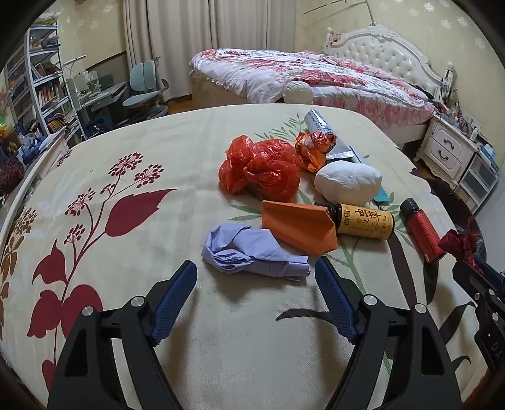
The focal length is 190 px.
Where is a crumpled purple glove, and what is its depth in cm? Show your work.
Location: (249, 252)
Edges: (255, 273), (258, 228)
Size in the image = √((258 - 255)² + (273 - 228)²) = 45 px
Physical size ≈ 3.0 cm
Depth = focal length × physical size / size in the image = 190 × 3.0 / 45 = 12.7 cm
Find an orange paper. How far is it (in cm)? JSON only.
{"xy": [297, 225], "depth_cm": 13.4}
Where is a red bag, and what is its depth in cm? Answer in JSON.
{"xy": [262, 169], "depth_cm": 15.2}
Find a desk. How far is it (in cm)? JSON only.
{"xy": [142, 246], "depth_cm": 14.2}
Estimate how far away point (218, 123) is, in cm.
28.5
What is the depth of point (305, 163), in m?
0.185
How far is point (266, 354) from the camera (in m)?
0.094
